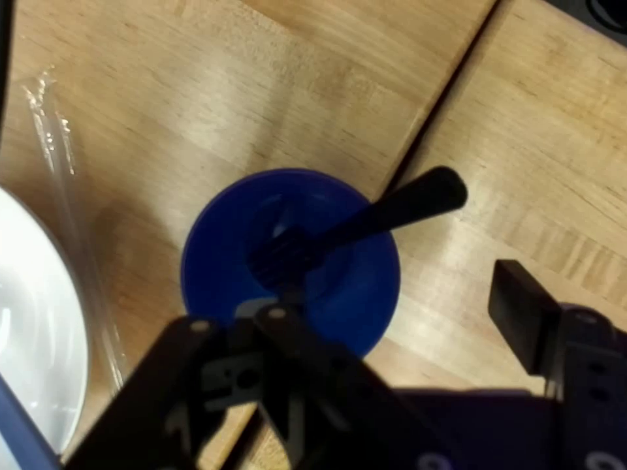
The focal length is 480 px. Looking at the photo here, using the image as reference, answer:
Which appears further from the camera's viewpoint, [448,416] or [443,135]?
[443,135]

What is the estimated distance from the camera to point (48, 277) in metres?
0.24

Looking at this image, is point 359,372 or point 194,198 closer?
point 359,372

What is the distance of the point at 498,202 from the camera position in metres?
0.27

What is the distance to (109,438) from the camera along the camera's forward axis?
0.08 m

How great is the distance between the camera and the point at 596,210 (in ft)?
0.88

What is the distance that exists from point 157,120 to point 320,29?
0.10m

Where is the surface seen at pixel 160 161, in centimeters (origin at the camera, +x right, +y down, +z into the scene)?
(-8.6, -4.1, 26.9)

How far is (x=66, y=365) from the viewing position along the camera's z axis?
0.23 m

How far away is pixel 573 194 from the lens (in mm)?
268

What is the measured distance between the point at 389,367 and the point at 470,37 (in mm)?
191

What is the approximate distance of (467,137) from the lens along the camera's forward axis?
0.27m

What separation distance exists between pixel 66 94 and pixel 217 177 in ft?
0.31

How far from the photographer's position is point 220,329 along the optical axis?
0.12m

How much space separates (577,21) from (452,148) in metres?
0.09

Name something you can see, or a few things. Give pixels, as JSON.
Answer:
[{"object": "black fork", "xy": [368, 223]}, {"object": "clear plastic strip", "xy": [83, 260]}]

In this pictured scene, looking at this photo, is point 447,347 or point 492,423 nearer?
point 492,423

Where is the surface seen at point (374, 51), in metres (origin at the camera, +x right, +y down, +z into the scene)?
(0.033, -0.101, 0.263)
